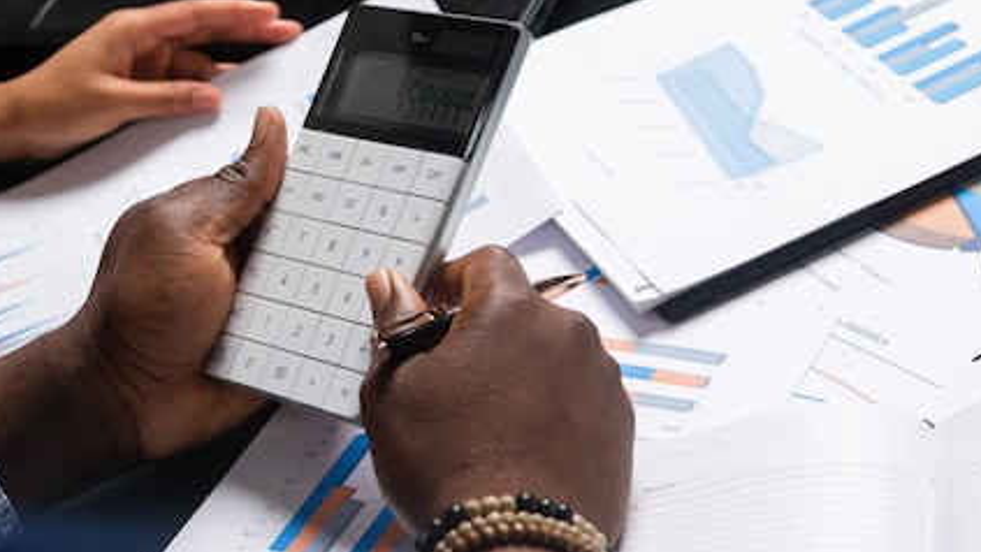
What's the length of the vector from the beaded bracelet at (506, 532) to the white calculator at (365, 198)? 0.184 m
What length does the beaded bracelet at (506, 532) have? 0.064 m
How broad is the white calculator at (365, 198)? 0.071 m
Figure out whether the white calculator at (365, 198) or the beaded bracelet at (506, 532) is nearer the camera. the beaded bracelet
Need to know how long the white calculator at (365, 198) is before moving on. 0.168 m
